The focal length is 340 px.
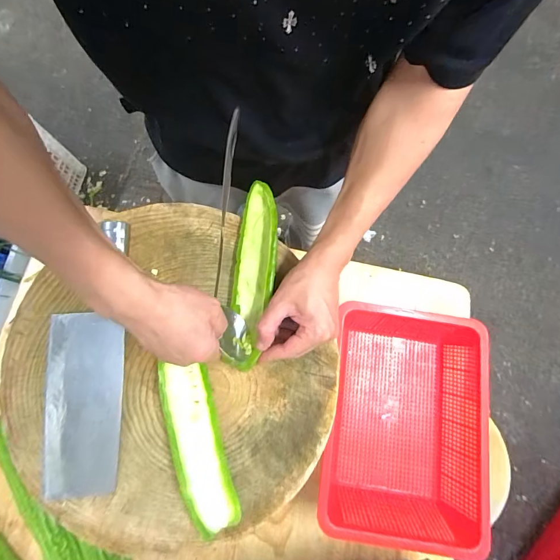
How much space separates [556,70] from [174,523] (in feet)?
7.685

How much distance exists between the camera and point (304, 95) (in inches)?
14.05

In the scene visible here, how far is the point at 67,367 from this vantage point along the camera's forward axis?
1.400ft

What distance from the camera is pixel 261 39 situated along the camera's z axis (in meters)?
0.281

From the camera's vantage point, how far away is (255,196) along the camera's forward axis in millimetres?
462

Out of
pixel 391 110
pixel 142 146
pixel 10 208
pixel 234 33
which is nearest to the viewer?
pixel 10 208

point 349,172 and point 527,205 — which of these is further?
point 527,205

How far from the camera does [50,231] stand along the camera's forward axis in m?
0.248

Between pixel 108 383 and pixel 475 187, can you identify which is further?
pixel 475 187

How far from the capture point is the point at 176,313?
0.324m

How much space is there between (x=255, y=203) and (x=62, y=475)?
39.7 centimetres

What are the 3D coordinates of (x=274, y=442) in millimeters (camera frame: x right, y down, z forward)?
(-7, 191, 435)

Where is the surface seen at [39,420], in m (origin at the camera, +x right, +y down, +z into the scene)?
(-0.292, 0.166, 0.430)

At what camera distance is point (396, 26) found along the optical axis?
0.265 m

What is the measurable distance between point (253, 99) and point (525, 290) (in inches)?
59.56

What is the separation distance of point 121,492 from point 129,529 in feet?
0.124

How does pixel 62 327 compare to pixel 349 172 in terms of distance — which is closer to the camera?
pixel 349 172

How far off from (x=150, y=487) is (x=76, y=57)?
192.3 centimetres

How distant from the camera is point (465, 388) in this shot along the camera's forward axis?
55.4cm

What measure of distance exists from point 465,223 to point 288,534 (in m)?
1.351

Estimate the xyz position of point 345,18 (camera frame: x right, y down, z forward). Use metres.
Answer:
(0.055, -0.221, 0.268)

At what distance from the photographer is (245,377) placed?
450mm

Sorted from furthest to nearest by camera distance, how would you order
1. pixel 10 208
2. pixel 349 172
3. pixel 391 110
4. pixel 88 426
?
pixel 88 426
pixel 349 172
pixel 391 110
pixel 10 208
